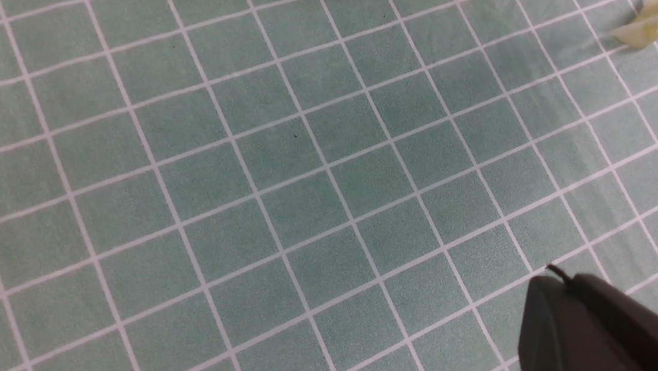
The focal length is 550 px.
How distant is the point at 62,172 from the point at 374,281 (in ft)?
0.634

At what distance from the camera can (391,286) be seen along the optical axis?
1.116 ft

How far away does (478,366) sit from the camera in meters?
0.336

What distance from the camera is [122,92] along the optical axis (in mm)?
343

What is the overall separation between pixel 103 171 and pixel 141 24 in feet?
0.329

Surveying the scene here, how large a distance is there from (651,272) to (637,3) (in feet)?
0.746

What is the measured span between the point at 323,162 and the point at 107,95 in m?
0.138

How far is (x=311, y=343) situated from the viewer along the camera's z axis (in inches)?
12.65

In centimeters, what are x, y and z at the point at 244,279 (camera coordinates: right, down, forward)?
(-4.9, 5.5, 32.5)

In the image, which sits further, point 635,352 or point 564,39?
point 564,39

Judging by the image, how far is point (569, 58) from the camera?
16.56 inches

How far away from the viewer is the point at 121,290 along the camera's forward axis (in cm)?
31.0

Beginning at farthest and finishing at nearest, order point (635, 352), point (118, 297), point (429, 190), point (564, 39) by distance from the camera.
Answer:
point (564, 39)
point (429, 190)
point (118, 297)
point (635, 352)

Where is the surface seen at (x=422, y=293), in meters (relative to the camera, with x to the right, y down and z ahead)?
(0.058, 0.068, 0.343)

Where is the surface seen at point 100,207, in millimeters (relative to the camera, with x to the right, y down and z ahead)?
(-131, 12, 321)

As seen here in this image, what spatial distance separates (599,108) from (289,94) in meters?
0.237

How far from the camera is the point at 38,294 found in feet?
0.991

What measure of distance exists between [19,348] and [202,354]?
0.092 m

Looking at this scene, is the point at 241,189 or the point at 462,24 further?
the point at 462,24

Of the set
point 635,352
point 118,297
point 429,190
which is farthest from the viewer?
point 429,190

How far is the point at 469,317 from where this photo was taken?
1.129ft

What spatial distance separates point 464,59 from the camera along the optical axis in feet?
1.316

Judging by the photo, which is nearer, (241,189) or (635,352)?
(635,352)
